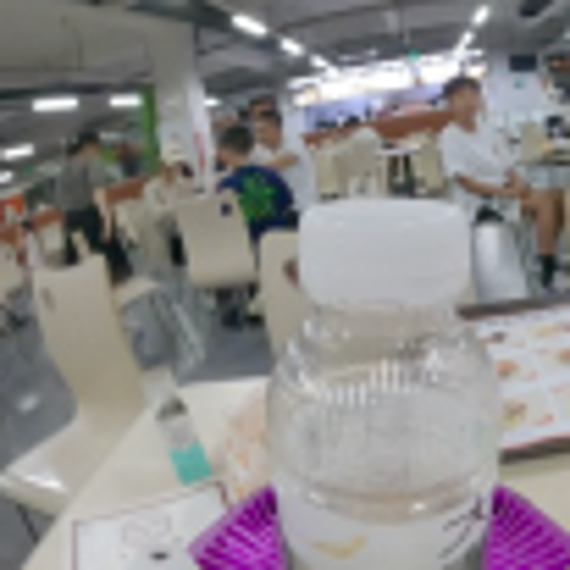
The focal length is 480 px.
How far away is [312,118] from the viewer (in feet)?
25.18

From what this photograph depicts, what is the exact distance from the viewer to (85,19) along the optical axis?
5201 mm

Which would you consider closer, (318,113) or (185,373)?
(185,373)

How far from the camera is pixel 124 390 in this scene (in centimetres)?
117.9

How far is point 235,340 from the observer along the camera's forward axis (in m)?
3.10

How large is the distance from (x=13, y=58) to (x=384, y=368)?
23.952 feet

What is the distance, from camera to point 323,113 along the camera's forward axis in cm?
759.9

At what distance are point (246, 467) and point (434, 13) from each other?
8.22m

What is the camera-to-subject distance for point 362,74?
7.39 meters

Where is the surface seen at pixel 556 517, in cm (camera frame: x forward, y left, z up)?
(26.4, -17.7, -16.1)

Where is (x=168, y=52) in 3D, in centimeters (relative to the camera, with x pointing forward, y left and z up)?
(685.7, 198.9, 360.1)

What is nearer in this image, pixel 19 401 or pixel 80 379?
pixel 80 379

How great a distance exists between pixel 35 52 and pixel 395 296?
737.0cm

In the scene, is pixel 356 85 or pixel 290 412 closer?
pixel 290 412

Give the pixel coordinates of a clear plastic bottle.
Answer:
[384,456]

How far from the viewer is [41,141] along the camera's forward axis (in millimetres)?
7120

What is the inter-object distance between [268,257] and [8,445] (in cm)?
242.7

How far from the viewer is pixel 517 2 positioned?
628.3 centimetres
